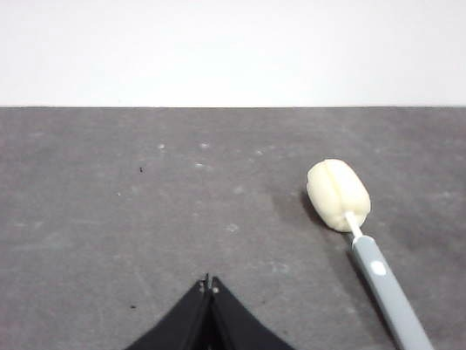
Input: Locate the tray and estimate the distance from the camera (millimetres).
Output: No tray in view, so I can't say.
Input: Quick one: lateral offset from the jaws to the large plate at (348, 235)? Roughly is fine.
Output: This image doesn't seem to have a large plate in it.
